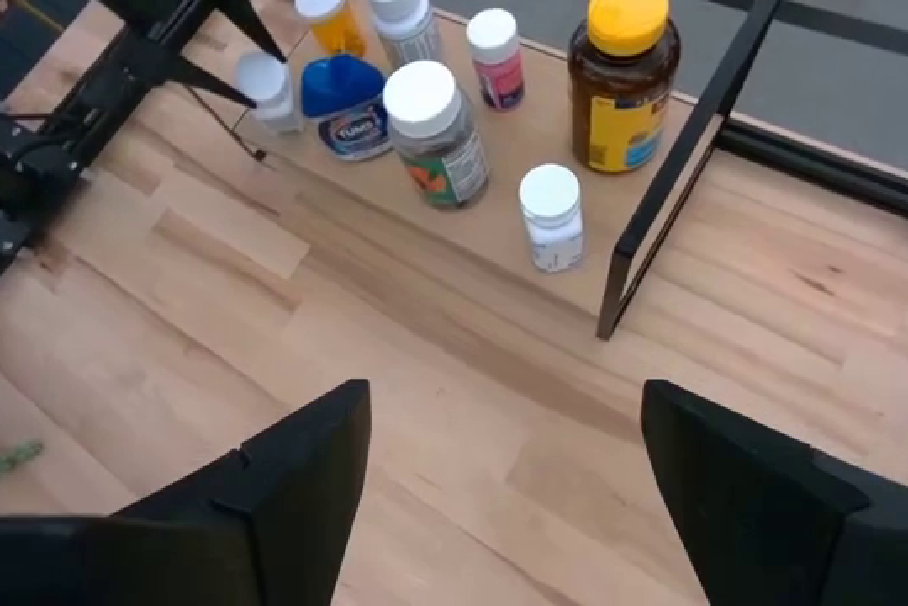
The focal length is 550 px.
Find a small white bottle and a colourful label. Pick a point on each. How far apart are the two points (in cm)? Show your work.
Small white bottle: pixel (261, 74), depth: about 43.4 cm
Colourful label: pixel (624, 116), depth: about 36.9 cm
Gap across the image: about 27.5 cm
Depth gap = 43.4 - 36.9 = 6.5 cm
Total distance = sqrt(gap across the image^2 + depth gap^2) = sqrt(27.5^2 + 6.5^2) = 28.3 cm
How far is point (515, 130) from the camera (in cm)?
47.6
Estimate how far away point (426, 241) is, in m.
0.51
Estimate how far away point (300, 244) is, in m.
0.54
